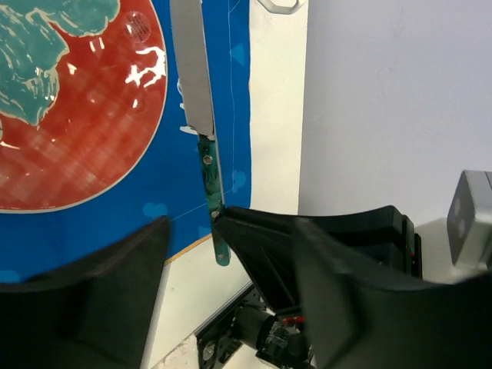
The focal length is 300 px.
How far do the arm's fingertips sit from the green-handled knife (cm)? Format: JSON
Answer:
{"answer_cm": 10.2}
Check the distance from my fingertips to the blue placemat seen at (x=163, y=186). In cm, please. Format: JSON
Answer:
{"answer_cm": 20.9}
